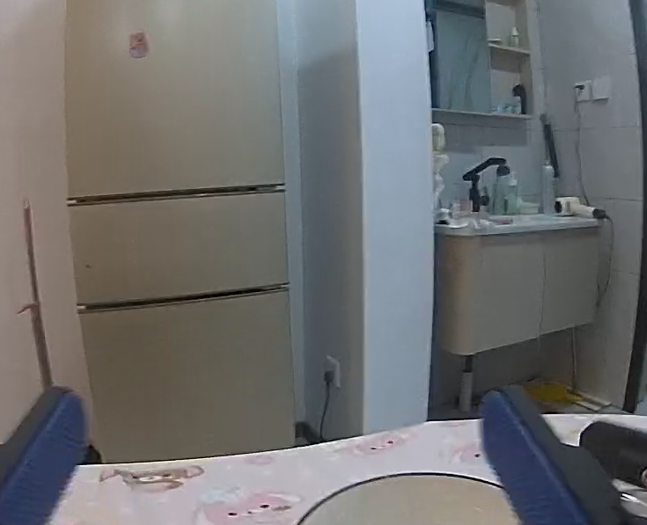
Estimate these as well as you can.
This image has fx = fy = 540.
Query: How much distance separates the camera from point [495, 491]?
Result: 22.8 centimeters from the camera.
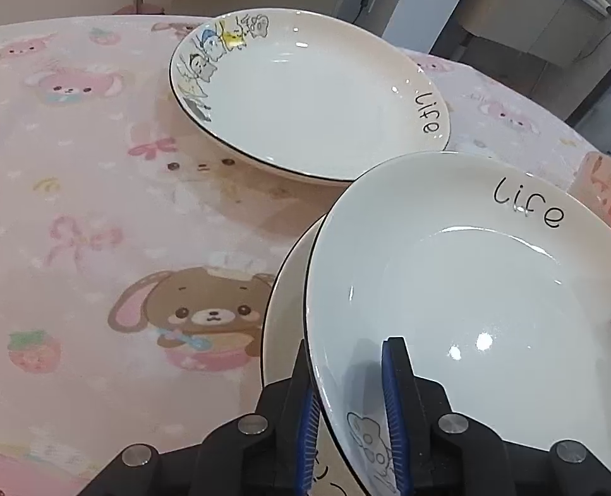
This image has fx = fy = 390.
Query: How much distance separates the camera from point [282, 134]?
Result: 25.2 centimeters from the camera.
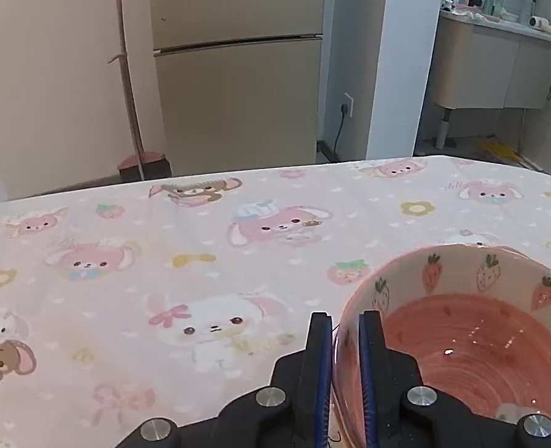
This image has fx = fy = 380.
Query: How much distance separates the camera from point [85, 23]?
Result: 122.3 centimeters from the camera.
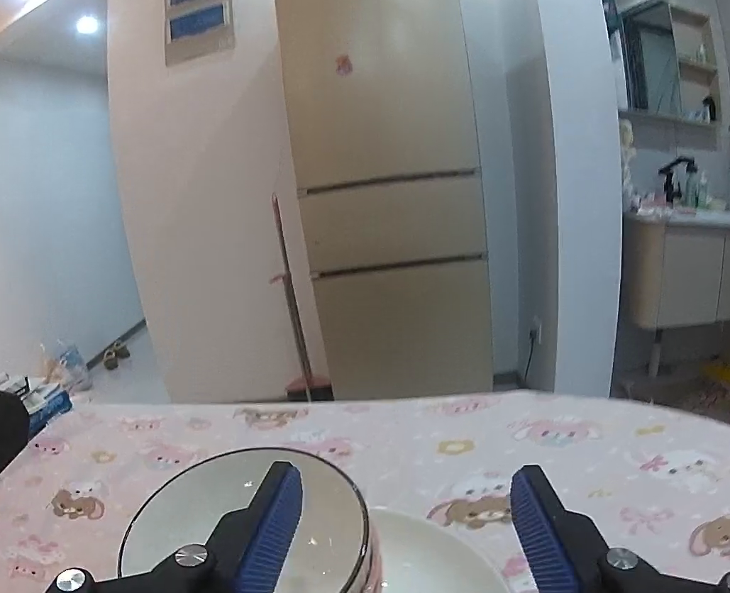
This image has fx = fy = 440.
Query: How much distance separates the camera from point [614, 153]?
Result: 117.9 centimeters from the camera.
